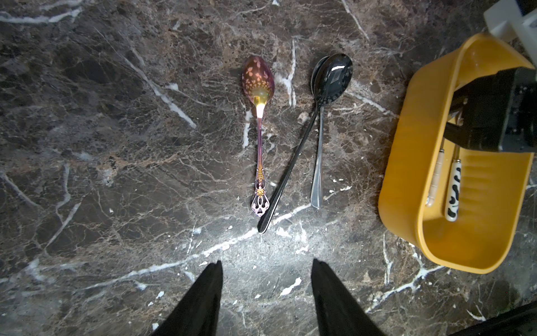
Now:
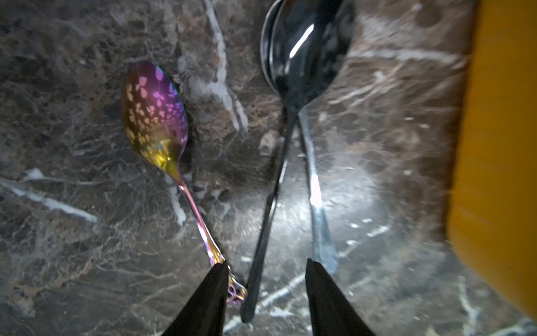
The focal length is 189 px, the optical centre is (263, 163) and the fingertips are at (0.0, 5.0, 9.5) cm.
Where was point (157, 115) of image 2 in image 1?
[260, 82]
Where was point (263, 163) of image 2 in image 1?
[297, 127]
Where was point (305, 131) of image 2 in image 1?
[321, 118]
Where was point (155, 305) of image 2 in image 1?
[204, 202]
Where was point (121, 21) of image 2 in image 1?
[255, 37]
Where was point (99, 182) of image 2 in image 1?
[208, 105]
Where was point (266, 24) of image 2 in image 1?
[318, 64]
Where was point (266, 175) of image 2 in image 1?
[297, 134]
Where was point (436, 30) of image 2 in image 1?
[377, 95]
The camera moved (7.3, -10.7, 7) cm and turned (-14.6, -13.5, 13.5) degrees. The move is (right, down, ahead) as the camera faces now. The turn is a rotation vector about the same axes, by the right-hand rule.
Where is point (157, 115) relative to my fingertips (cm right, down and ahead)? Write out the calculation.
In image 1: (260, 82)
Lens distortion: small
Corrected for the turn = (260, 82) rotated by (14.6, 13.5, -13.5) degrees = (279, 13)
Shift in x = 279 - 157 = 122 px
Pixels from centre = 279 - 263 = 16 px
Depth = (focal length * move right - pixels from centre * move ahead) / shift = (189 * 7.3 - 16 * 7) / 122 = (1379.7 - 112) / 122 = 1267.7 / 122 = 10.4 cm
Right of the camera ~ -5.9 cm
Down from the camera ~ -2.4 cm
Offset = (right, down, depth) - fingertips = (-5.9, -2.4, 10.4) - (0.0, 5.0, 9.5) = (-5.9, -7.4, 0.9) cm
Would the fingertips close on that exact spot? no
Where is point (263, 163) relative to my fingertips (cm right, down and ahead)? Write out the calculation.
In image 1: (297, 127)
Lens distortion: small
Corrected for the turn = (297, 127) rotated by (14.6, 13.5, -13.5) degrees = (334, 54)
Shift in y = 54 - 163 = -109 px
Pixels from centre = 54 - 163 = -109 px
Depth = (focal length * move down - pixels from centre * move ahead) / shift = (189 * (-10.7) - (-109) * 7) / (-109) = (-2022.3 - (-763)) / (-109) = -1259.3 / (-109) = 11.6 cm
Right of the camera = (x - centre x) * depth / focal length = (263 - 263) * 11.6 / 189 = 0.0 cm
Down from the camera = (y - centre y) * depth / focal length = (163 - 163) * 11.6 / 189 = 0.0 cm
Offset = (right, down, depth) - fingertips = (0.0, 0.0, 11.6) - (0.0, 5.0, 9.5) = (0.0, -5.0, 2.1) cm
Would the fingertips close on that exact spot? no
